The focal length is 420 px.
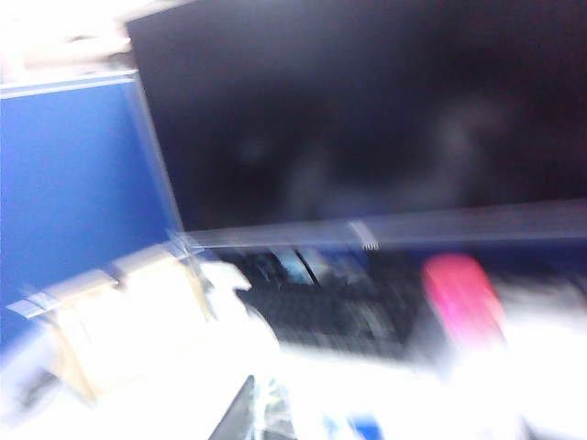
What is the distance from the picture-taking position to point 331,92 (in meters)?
0.511

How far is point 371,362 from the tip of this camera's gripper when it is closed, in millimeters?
437

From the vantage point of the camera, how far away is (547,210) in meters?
0.458

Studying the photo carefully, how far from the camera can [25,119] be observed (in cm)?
69.5

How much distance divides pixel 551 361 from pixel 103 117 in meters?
0.825

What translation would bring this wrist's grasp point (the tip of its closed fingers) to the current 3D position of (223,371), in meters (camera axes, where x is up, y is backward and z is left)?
(-0.177, -0.489, 0.097)

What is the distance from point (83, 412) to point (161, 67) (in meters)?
0.485

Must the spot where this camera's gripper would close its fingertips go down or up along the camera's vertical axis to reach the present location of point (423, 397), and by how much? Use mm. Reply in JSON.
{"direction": "down", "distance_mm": 163}

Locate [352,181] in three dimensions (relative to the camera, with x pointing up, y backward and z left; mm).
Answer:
(49, -541, -70)

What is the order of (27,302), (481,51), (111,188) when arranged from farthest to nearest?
(111,188)
(27,302)
(481,51)

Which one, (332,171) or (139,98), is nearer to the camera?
(332,171)

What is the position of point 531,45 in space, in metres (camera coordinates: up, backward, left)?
(0.172, -0.414, -0.230)

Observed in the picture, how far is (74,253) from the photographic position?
77.6 centimetres

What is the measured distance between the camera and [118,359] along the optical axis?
0.581 m

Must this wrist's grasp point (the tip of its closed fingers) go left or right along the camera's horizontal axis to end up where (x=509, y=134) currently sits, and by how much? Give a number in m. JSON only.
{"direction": "right", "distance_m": 0.234}

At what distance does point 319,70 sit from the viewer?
0.507m

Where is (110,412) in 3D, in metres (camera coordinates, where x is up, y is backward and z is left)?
(-0.255, -0.550, 0.247)

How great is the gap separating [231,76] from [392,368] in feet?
1.377

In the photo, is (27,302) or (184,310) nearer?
(184,310)

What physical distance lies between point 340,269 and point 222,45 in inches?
15.55

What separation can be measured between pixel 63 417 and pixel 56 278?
0.907 ft

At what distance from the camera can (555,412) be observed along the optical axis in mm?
413

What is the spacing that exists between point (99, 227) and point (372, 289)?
1.774ft

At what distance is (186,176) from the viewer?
646mm

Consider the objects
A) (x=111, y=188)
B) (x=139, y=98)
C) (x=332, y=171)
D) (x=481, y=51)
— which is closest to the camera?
(x=481, y=51)

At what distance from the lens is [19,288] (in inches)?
27.56

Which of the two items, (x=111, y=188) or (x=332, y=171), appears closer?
(x=332, y=171)
